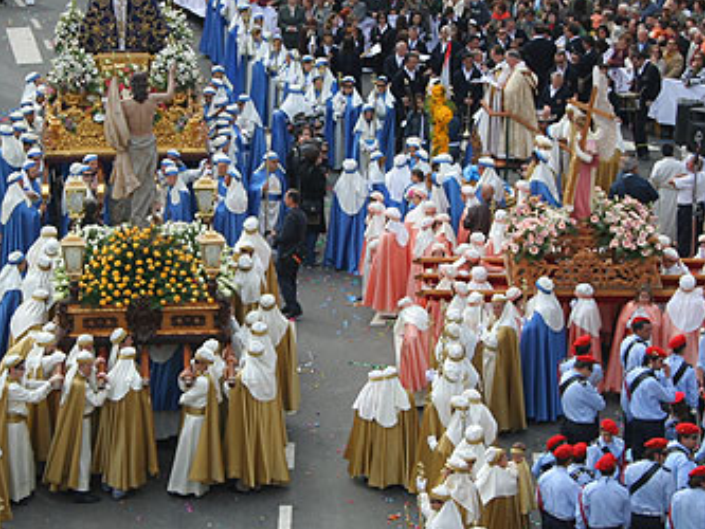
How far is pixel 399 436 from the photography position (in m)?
17.6

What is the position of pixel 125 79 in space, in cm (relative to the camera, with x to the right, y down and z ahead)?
(-282, -230, 2444)

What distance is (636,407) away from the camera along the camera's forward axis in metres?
17.3

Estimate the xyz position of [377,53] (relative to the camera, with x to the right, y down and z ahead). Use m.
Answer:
(0.40, -3.32, 31.12)

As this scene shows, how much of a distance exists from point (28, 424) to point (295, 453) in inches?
106

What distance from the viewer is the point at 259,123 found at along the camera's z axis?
25.5 m

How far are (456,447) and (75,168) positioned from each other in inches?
324

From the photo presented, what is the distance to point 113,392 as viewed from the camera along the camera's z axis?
17181mm

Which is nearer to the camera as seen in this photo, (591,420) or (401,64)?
(591,420)

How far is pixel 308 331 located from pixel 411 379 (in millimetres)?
2973

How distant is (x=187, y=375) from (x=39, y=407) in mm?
1353

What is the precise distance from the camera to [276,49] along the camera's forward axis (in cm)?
2880

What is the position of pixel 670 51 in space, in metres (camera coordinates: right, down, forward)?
(4.65, -3.11, 28.98)

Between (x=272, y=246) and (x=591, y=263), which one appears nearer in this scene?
(x=591, y=263)

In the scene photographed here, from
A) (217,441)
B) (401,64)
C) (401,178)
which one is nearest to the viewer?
(217,441)

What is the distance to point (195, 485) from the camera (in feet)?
57.3

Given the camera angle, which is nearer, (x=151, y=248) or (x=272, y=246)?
(x=151, y=248)

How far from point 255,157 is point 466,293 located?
6849 mm

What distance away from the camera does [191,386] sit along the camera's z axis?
1726cm

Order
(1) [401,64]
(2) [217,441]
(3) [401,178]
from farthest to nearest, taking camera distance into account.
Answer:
1. (1) [401,64]
2. (3) [401,178]
3. (2) [217,441]

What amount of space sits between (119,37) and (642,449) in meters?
11.7

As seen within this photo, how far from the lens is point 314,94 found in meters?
26.7

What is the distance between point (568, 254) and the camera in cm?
1975
